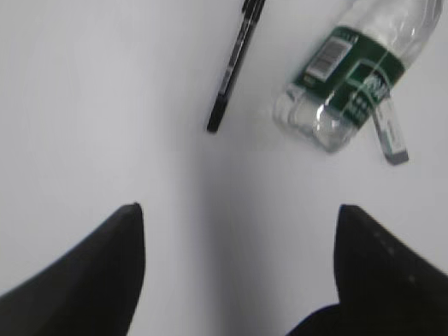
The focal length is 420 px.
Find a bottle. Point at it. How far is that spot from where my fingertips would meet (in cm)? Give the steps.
Where the fingertips would meet: pixel (238, 234), depth ≈ 12.0 cm
Bottle: pixel (380, 35), depth ≈ 27.3 cm
Ahead = object depth − fingertip depth = 27.3 − 12.0 = 15.3 cm
Right of the fingertips ≈ 9.5 cm
Down from the fingertips ≈ -8.9 cm
Distance = √(ahead² + right² + down²) = √(15.3² + 9.5² + (-8.9)²) = 20.1 cm
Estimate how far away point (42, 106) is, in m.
0.31
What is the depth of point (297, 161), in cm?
33.4
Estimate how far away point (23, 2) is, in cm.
29.9
